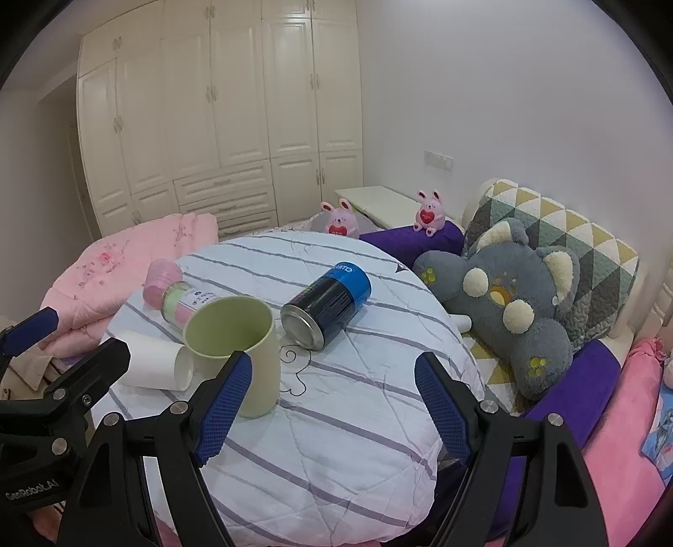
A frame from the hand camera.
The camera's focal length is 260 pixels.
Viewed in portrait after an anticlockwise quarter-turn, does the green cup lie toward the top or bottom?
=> bottom
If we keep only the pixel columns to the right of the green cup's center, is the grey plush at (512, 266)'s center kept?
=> yes
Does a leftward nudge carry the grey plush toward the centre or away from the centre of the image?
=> toward the centre
